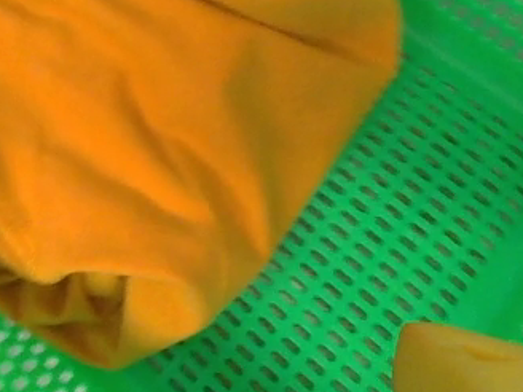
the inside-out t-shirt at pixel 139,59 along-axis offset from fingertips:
5.5 inches
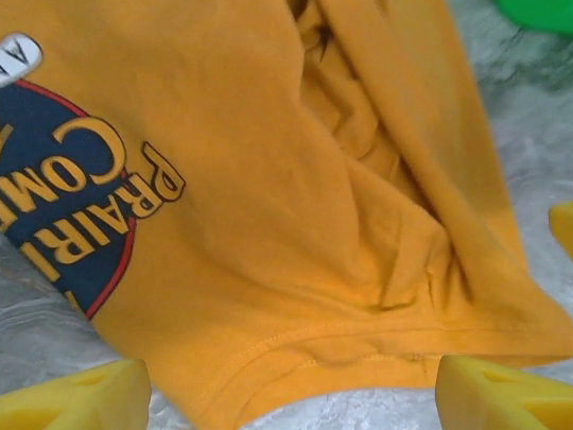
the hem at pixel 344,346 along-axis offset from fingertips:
4.3 inches
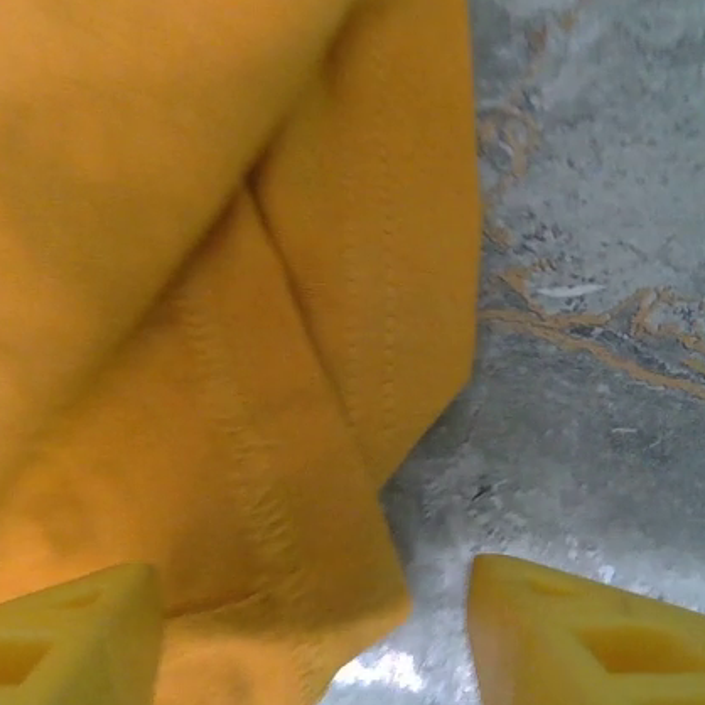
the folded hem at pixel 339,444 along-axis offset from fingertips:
0.9 inches
